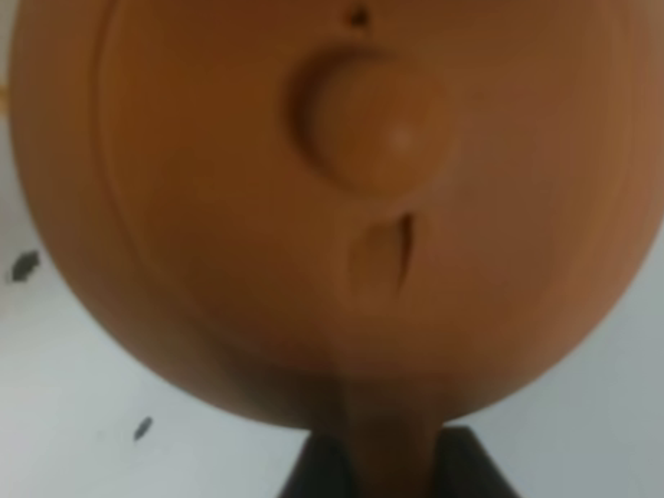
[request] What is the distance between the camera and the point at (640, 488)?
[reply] 0.478 meters
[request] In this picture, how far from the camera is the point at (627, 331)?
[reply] 0.456 meters
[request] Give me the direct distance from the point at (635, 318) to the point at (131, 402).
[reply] 0.269 meters
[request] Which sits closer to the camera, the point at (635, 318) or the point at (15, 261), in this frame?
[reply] the point at (15, 261)
